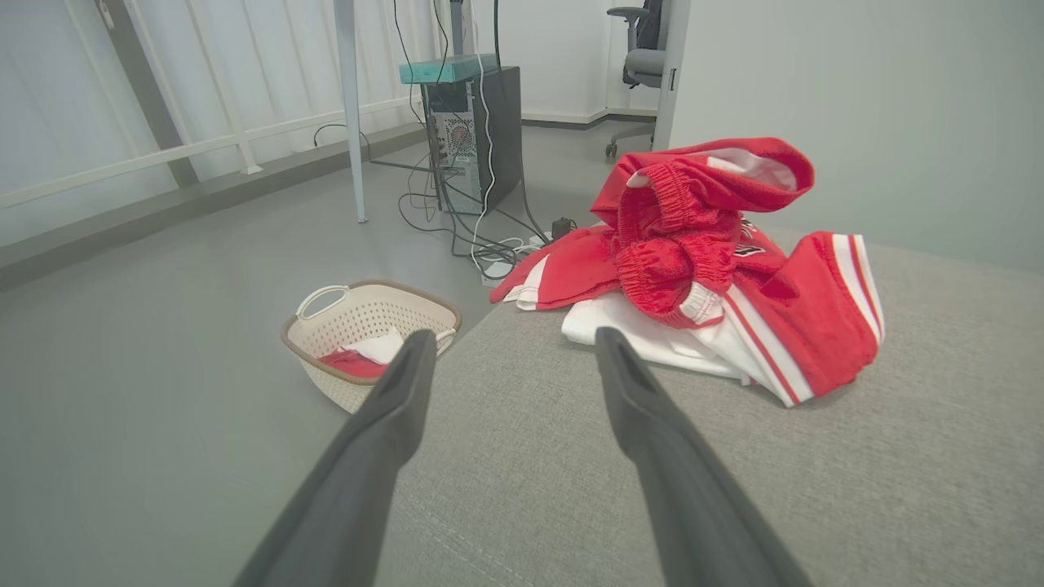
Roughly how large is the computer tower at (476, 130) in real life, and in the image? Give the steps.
True size ≈ 40.9 cm
Opposite edges: (470, 79), (486, 201)
Apparent size = √((486 - 470)² + (201 - 79)²) = 123 px
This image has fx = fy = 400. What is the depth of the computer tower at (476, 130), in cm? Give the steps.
Distance = focal length · true size / apparent size = 400 · 40.9 / 123 = 133.0 cm
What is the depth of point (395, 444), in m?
0.077
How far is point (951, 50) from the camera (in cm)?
47.9
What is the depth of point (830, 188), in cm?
62.9
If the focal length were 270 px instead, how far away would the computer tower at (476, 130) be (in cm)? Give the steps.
Distance = focal length · true size / apparent size = 270 · 40.9 / 123 = 89.8 cm
